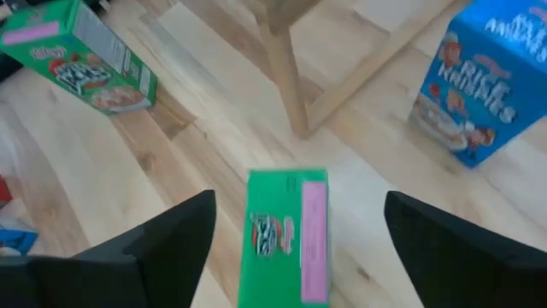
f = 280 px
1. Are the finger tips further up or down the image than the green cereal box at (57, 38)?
In the image, the finger tips appear further down.
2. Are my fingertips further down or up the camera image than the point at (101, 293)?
The fingertips are further up in the camera image.
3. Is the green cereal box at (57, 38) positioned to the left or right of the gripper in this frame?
The green cereal box at (57, 38)? left.
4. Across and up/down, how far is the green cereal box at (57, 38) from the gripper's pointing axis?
Go 7.9 inches to the left and 2.6 inches up.
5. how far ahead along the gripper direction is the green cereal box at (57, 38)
Something like 6.3 inches.
